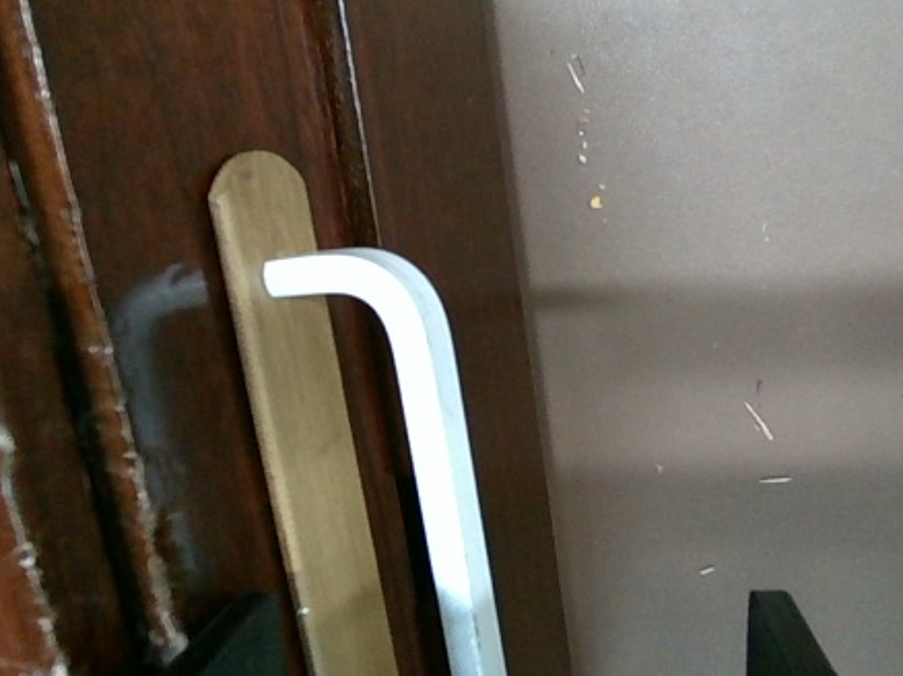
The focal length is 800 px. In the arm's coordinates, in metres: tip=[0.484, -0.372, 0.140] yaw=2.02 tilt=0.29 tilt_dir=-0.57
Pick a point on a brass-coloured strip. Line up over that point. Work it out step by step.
Brass-coloured strip: at (322, 505)
Spot straight below the gripper: (635, 379)
Gap right in the image ≈ -0.038 m
Gap up in the image ≈ 0.023 m, ignoring height (the point only appears below the landing spot because of the viewpoint)
Image right, in the arm's axes = (cos(yaw), sin(yaw)) = (cos(2.02), sin(2.02)) = (-0.434, 0.901)
Image up, in the arm's axes = (-sin(yaw), cos(yaw)) = (-0.901, -0.434)
Move = gap right * image right + gap up * image up = -0.038 * (-0.434, 0.901) + 0.023 * (-0.901, -0.434) = (-0.004, -0.044) m
New position = tip + move = (0.484, -0.372) + (-0.004, -0.044) = (0.480, -0.416) m
Length of the move = sqrt((-0.004)^2 + (-0.044)^2) = 0.044 m
Lined up to begin with (within 0.02 m)? 0.044 >= 0.02, so no
